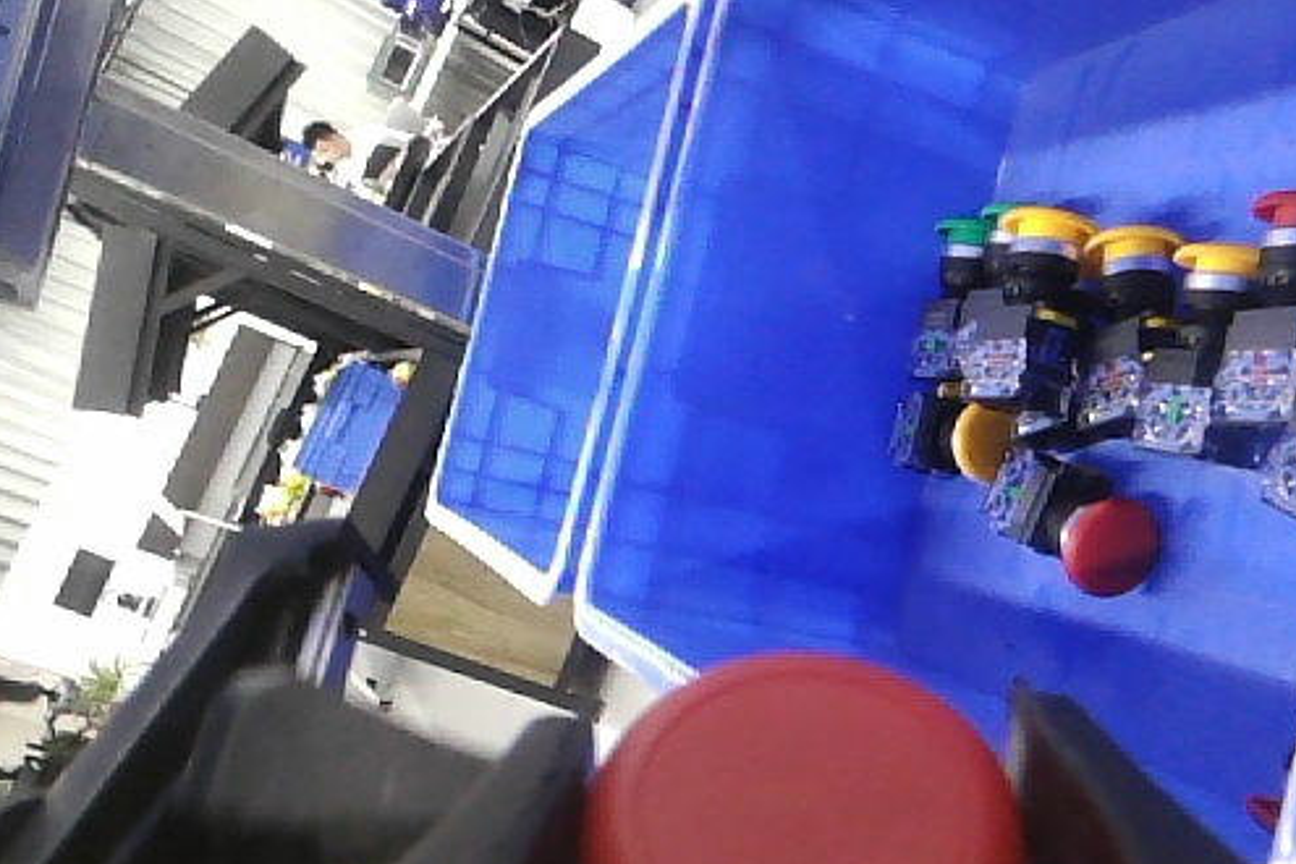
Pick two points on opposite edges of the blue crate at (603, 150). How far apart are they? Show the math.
True size ≈ 33.2 cm
Opposite edges: (493, 568), (625, 45)
Size in pixels = √((625 - 493)² + (568 - 45)²) = 539 px
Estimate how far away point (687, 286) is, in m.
0.58
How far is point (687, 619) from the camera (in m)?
0.59
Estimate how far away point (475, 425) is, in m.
1.04
